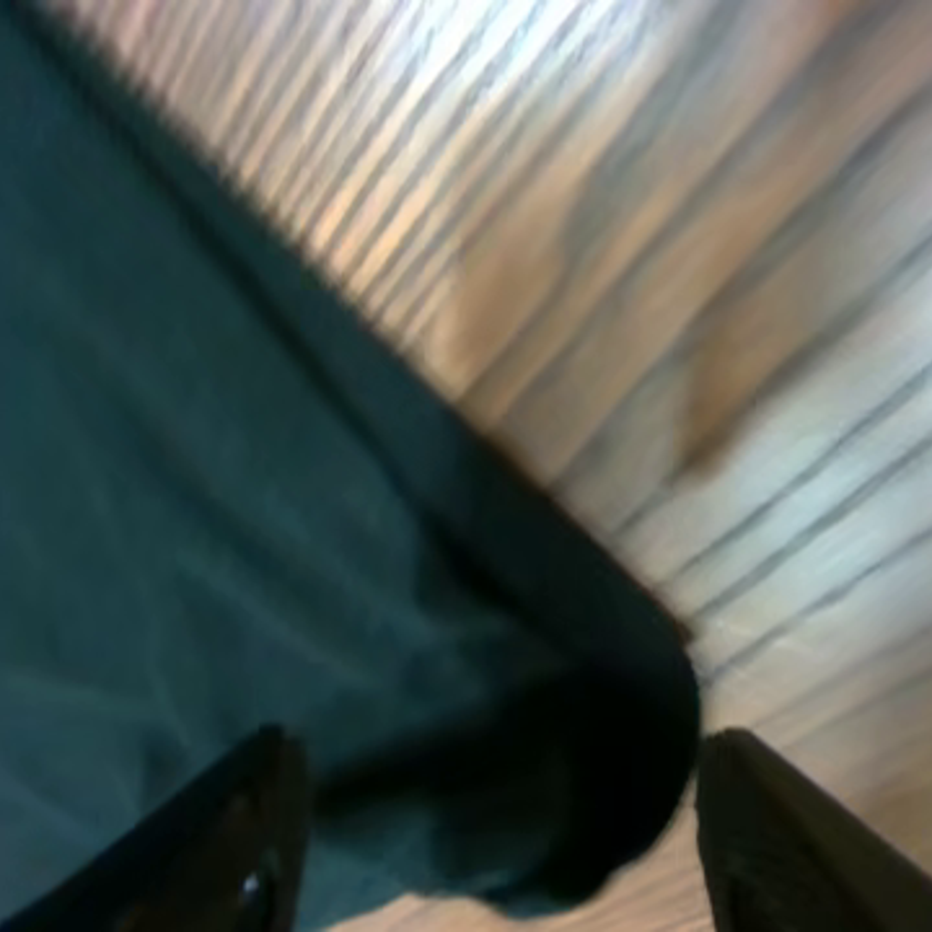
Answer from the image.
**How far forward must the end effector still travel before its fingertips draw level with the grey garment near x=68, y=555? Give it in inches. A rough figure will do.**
2

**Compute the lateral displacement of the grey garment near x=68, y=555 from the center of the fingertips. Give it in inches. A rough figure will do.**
3 to the left

